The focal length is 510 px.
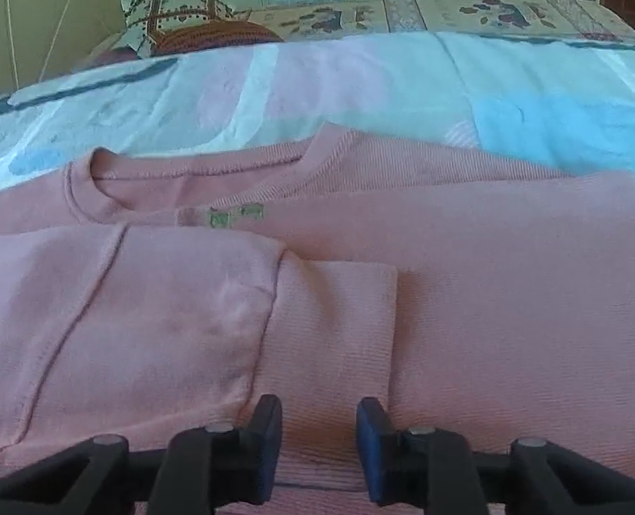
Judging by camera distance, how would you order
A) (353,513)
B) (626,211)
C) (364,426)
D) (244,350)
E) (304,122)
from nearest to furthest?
(364,426) < (353,513) < (244,350) < (626,211) < (304,122)

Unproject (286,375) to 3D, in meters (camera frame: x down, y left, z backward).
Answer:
(0.046, 0.012, -0.195)

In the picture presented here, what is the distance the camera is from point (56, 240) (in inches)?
10.77

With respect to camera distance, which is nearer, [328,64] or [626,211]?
[626,211]

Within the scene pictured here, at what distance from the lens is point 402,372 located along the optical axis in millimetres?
189

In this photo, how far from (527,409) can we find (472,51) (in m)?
0.355

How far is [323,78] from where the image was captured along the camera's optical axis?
0.414m

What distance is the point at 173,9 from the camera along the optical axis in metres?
1.492

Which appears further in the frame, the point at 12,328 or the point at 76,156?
the point at 76,156

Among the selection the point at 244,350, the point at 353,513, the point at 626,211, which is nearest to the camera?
the point at 353,513

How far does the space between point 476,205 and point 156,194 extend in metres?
0.194

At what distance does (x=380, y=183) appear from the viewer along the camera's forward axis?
0.281m

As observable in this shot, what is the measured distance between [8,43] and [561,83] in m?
1.504

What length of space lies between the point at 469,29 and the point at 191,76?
1192 millimetres

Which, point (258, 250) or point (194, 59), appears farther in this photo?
point (194, 59)

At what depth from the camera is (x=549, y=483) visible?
0.069m

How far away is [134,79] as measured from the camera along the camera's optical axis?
1.582ft

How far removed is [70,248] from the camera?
0.881ft

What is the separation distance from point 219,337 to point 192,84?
0.313 metres

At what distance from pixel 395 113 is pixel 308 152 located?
0.270ft

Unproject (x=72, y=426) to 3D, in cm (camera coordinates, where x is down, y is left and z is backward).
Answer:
(7.0, 10.3, -18.8)

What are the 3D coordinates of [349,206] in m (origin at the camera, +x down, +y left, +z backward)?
(-0.027, -0.017, -0.267)

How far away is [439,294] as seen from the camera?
21.4 centimetres
